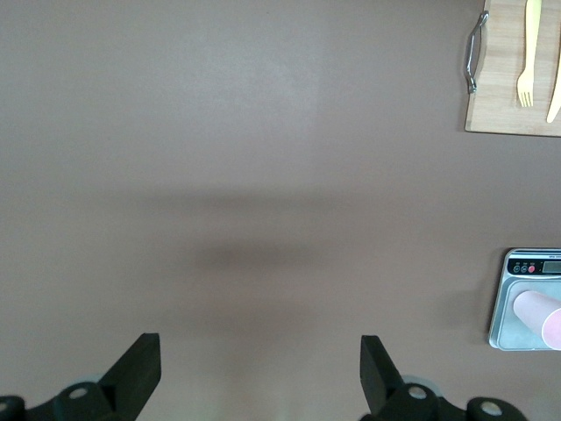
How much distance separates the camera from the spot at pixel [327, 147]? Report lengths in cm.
54.6 centimetres
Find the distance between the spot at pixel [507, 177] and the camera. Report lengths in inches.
23.0 inches
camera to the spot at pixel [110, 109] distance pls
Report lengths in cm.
50.5 centimetres
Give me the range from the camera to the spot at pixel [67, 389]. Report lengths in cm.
10.6 centimetres
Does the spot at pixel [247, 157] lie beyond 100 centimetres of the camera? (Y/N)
N
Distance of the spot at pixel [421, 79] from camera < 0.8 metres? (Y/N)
Y
